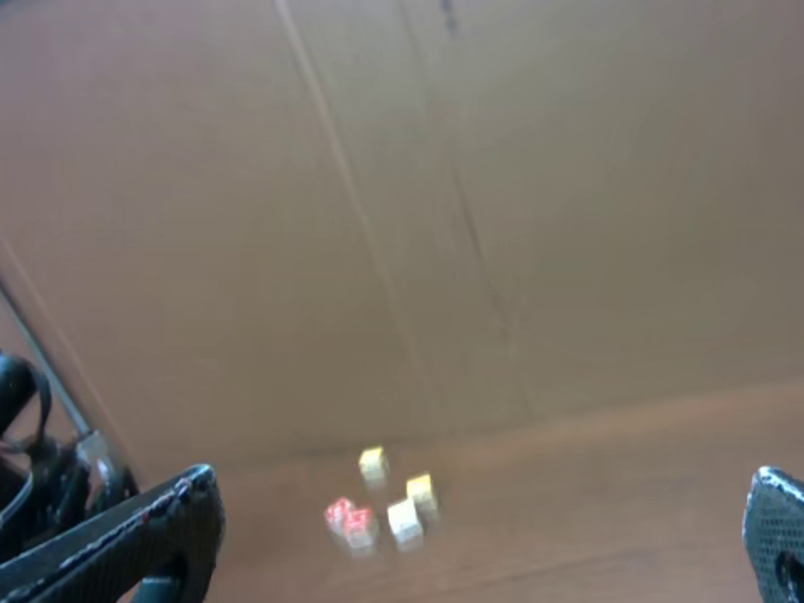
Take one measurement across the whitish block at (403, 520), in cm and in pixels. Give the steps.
Physical size ≈ 5.0 cm
Edge pixels: (398, 503), (412, 546)
Apparent size = √((412 - 398)² + (546 - 503)²) = 45 px
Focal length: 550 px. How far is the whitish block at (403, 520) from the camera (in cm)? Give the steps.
Depth = focal length × physical size / apparent size = 550 × 5.0 / 45 = 61.1 cm
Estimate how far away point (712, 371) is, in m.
0.70
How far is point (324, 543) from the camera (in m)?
0.66
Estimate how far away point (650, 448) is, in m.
0.64
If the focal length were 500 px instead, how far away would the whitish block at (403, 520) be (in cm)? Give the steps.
Depth = focal length × physical size / apparent size = 500 × 5.0 / 45 = 55.6 cm
